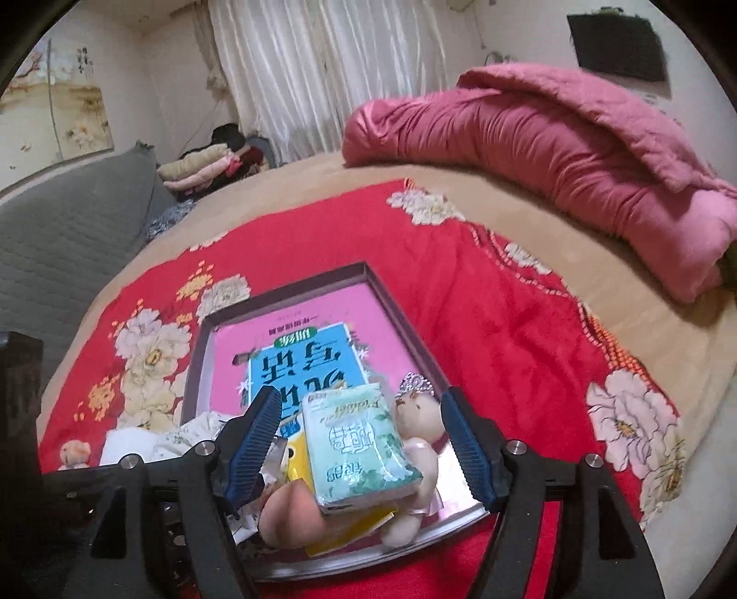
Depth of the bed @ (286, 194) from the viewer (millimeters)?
887 mm
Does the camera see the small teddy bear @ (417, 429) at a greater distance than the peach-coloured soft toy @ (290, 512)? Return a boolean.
true
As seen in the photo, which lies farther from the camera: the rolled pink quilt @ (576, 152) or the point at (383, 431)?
the rolled pink quilt @ (576, 152)
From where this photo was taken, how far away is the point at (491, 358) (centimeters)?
23.1 cm
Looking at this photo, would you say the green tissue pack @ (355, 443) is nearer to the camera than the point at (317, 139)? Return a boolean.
true
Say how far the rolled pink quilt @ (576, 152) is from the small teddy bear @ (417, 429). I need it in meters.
0.515 m
